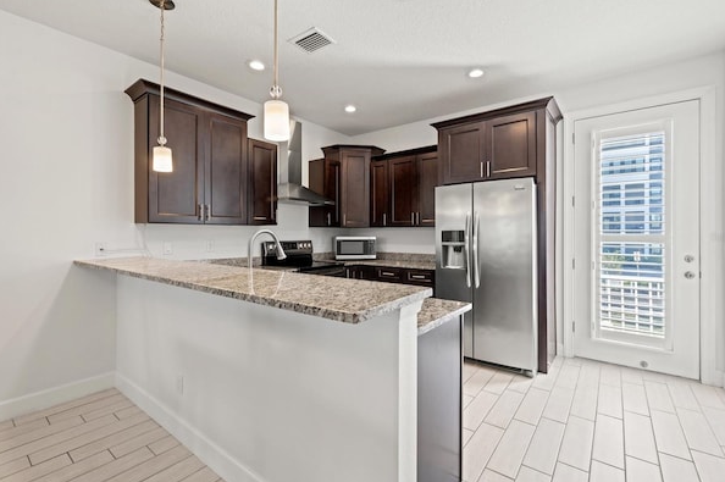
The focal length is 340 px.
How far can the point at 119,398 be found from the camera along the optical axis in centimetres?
265

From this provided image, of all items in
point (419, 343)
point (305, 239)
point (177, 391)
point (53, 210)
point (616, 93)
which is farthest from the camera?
point (305, 239)

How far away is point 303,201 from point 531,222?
251cm

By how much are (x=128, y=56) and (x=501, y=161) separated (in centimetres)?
343

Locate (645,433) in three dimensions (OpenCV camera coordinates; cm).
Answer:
(179, 122, 213)

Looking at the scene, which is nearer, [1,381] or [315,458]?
[315,458]

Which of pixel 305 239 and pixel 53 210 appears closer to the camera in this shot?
pixel 53 210

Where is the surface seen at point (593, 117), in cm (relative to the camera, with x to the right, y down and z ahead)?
(228, -122, 329)

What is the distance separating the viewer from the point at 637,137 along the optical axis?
307 cm

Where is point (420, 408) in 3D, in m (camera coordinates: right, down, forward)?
(0.23, 0.66, 1.33)

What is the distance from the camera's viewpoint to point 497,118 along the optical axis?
320cm

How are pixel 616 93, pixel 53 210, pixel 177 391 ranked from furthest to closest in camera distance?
pixel 616 93, pixel 53 210, pixel 177 391

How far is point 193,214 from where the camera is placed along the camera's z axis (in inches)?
116

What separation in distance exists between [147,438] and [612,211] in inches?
164

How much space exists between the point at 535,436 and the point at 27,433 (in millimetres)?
3241

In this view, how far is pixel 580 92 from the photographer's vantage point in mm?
3374

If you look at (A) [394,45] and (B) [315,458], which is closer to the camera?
(B) [315,458]

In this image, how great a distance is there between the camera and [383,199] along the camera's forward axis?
4.50 metres

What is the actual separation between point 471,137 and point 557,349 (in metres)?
2.38

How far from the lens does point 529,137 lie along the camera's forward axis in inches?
120

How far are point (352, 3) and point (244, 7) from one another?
72cm

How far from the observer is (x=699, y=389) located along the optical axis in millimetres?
2719

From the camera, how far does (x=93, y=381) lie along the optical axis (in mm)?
2735
